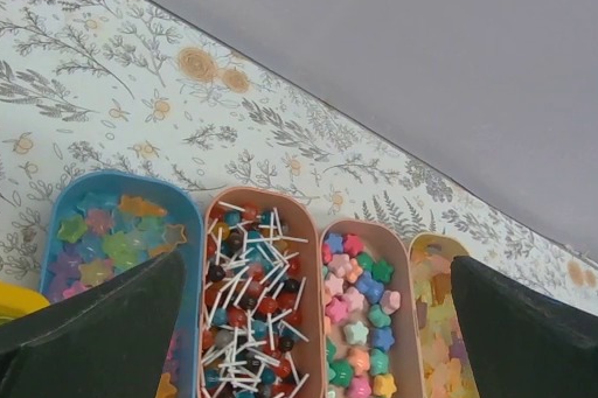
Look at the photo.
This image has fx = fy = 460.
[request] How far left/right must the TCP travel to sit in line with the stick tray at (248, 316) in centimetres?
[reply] left: 5.5
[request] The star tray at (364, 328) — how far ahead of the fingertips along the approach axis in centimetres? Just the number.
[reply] 10.4
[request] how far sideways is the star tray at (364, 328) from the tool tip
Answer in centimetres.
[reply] right: 4.2
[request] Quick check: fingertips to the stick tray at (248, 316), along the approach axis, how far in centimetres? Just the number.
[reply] 8.2
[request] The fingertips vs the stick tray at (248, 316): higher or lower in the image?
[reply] higher
